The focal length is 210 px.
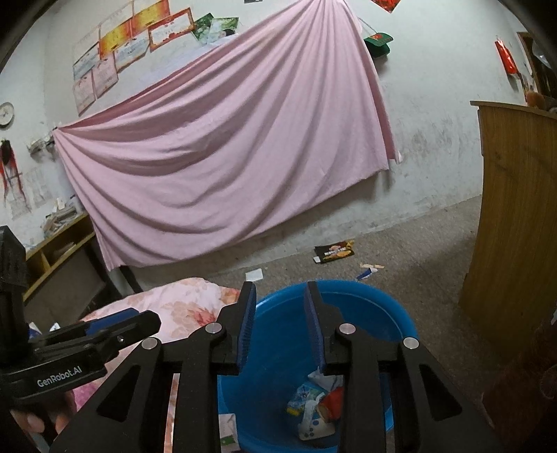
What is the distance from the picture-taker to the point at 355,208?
3.634ft

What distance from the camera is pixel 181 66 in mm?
745

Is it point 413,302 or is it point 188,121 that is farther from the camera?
point 188,121

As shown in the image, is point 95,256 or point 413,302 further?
point 95,256

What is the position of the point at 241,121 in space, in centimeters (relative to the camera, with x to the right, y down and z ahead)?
(-15.7, -50.1, 86.3)

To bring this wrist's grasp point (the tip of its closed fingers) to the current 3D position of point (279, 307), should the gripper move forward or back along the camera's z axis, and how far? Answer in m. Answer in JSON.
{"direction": "forward", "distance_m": 0.189}

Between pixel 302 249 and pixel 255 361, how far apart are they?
3.072ft

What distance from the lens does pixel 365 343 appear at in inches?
2.59

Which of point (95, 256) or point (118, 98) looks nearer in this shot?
point (118, 98)

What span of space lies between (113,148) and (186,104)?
482 millimetres

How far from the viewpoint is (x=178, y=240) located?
102.8 cm

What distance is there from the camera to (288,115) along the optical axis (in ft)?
2.809

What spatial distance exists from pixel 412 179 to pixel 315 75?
2.569 feet

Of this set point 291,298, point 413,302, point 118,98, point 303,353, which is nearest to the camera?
point 291,298

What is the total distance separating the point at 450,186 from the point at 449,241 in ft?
1.521

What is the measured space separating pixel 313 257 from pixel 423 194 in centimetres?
80.0

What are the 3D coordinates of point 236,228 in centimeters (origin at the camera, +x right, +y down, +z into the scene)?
(-18.8, -1.9, 101.9)

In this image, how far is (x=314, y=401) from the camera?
329 millimetres

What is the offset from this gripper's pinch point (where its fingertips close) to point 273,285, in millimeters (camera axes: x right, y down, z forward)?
(-15, 225, 909)

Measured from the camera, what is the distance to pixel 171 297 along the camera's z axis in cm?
31.5

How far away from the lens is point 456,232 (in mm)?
888

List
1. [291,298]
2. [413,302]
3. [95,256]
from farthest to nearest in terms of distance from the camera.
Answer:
[95,256], [413,302], [291,298]

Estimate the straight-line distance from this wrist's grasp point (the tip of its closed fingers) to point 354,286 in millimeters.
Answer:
198

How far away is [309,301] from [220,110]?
975 mm

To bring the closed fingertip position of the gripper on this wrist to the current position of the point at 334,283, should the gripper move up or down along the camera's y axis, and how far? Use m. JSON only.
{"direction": "down", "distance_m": 0.039}

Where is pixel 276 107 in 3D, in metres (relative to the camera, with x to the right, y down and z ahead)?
(0.004, -0.565, 0.846)

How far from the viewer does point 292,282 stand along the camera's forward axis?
101.9cm
